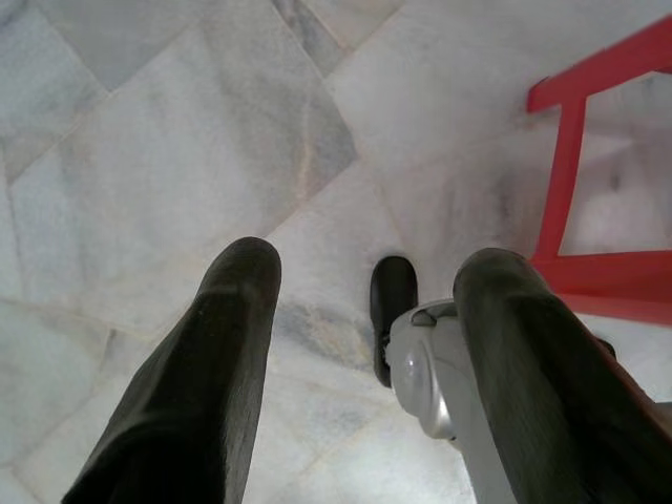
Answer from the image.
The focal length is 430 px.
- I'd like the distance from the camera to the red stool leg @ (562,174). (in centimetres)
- Around 51.7 cm.
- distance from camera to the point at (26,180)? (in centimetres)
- Around 66.8 cm.
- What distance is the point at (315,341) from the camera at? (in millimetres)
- Around 651 mm.
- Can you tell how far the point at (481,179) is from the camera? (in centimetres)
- Around 63.3 cm.
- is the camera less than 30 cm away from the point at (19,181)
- No.
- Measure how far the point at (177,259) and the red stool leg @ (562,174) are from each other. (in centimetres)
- Around 55.0 cm.
